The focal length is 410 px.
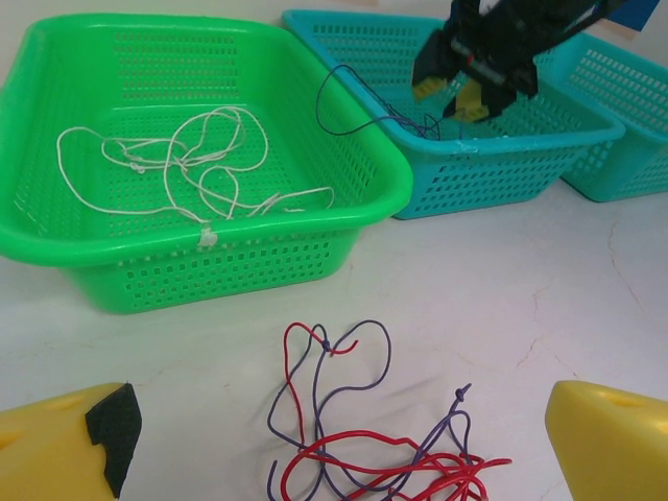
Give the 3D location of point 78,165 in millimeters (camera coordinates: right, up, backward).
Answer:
(-219, 72, -348)

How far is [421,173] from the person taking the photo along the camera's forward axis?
34.0 centimetres

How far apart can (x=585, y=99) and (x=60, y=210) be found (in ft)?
1.64

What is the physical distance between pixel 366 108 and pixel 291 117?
0.13 metres

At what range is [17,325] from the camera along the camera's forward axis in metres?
0.27

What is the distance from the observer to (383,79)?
24.23 inches

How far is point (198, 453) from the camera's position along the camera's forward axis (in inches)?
8.93

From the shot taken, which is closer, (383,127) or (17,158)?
(17,158)

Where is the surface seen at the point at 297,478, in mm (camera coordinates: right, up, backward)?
(-20, -126, -225)

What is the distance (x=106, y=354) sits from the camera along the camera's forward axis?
261mm

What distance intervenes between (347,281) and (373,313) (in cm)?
3.7

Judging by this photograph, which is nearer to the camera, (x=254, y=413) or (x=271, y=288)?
(x=254, y=413)

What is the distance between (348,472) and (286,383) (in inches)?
2.53

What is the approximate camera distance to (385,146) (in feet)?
1.02

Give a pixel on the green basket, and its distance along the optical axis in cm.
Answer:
(241, 266), 27.2 cm

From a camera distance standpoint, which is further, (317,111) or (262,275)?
(317,111)

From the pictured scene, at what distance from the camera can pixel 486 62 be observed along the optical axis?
1.189 ft

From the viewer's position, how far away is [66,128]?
350 mm
